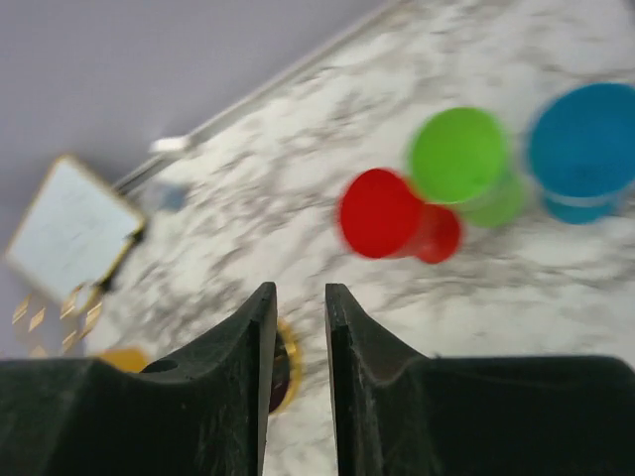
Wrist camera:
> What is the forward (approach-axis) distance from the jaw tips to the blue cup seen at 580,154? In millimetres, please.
Around 147 mm to go.
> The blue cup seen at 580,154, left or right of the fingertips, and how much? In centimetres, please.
20.3 cm to the right, roughly.
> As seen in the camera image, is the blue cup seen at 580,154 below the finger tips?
No.
